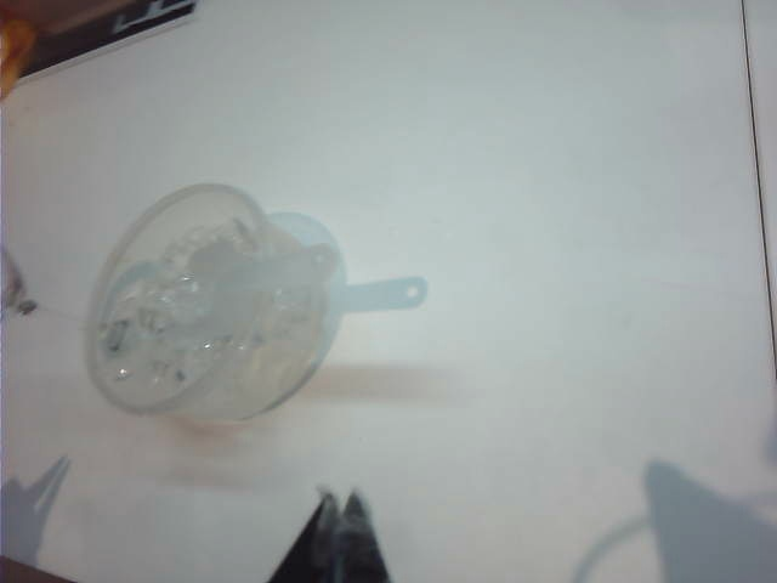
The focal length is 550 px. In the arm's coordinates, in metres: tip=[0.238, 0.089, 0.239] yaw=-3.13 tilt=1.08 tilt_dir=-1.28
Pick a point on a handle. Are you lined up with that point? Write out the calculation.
Handle: pixel (385, 295)
Spot straight below the gripper: (583, 548)
Error right in the picture ≈ -0.106 m
Error up in the picture ≈ 0.151 m
Picture right, in the arm's axes = (cos(yaw), sin(yaw)) = (cos(-3.13), sin(-3.13)) = (-1.000, -0.012)
Picture up, in the arm's axes = (-sin(yaw), cos(yaw)) = (0.012, -1.000)
Move = error right · picture right + error up · picture up = -0.106 · (-1.000, -0.012) + 0.151 · (0.012, -1.000) = (0.108, -0.150) m
Goal = tip + move = (0.238, 0.089) + (0.108, -0.150) = (0.346, -0.061) m
Length of the move = √(0.108² + (-0.150)²) = 0.185 m
Lined up (within 0.02 m)? 0.185 ≥ 0.02, so no
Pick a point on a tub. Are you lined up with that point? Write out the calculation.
Tub: pixel (205, 305)
Spot straight below the gripper: (583, 548)
Error right in the picture ≈ -0.199 m
Error up in the picture ≈ 0.135 m
Picture right, in the arm's axes = (cos(yaw), sin(yaw)) = (cos(-3.13), sin(-3.13)) = (-1.000, -0.012)
Picture up, in the arm's axes = (-sin(yaw), cos(yaw)) = (0.012, -1.000)
Move = error right · picture right + error up · picture up = -0.199 · (-1.000, -0.012) + 0.135 · (0.012, -1.000) = (0.201, -0.133) m
Goal = tip + move = (0.238, 0.089) + (0.201, -0.133) = (0.439, -0.044) m
Length of the move = √(0.201² + (-0.133)²) = 0.241 m
Lined up (within 0.02 m)? 0.241 ≥ 0.02, so no
